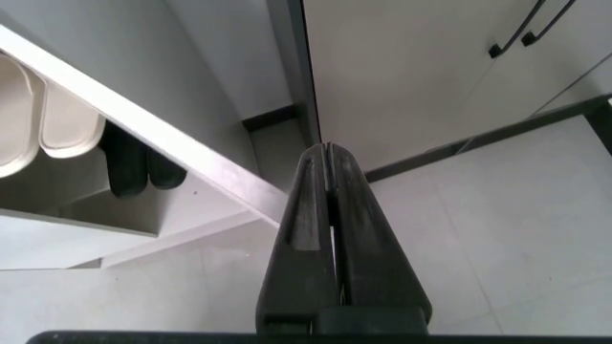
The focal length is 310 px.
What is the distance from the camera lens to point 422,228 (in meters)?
0.94

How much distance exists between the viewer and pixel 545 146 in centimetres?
97.4

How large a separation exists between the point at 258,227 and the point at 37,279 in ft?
2.27

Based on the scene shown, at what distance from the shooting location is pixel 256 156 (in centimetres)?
108.7

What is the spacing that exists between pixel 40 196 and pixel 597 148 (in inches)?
58.83

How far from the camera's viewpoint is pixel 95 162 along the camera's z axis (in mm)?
654

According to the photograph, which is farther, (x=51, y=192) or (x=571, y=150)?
(x=571, y=150)

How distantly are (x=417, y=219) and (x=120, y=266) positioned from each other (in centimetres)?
92.9

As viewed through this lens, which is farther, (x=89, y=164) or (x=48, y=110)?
(x=89, y=164)

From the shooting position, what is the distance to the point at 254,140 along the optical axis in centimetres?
111.3

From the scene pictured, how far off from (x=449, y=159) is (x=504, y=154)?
16.9cm

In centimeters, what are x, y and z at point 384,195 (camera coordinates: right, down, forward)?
(25.5, 8.0, 97.2)

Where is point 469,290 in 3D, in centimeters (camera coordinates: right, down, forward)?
(48.9, 35.8, 91.0)

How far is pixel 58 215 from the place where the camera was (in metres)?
0.61

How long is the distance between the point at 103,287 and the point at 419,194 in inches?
40.09

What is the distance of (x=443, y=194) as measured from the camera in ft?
3.17

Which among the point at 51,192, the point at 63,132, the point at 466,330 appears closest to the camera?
the point at 63,132

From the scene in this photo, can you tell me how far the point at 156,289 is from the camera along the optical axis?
3.124ft

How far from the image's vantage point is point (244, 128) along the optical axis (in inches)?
41.73

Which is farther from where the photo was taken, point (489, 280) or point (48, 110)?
point (489, 280)

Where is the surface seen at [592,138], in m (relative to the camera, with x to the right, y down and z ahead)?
(0.915, -0.099, 0.975)

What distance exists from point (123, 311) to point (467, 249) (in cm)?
105.4

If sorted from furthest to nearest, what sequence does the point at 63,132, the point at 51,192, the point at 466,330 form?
the point at 466,330 → the point at 51,192 → the point at 63,132
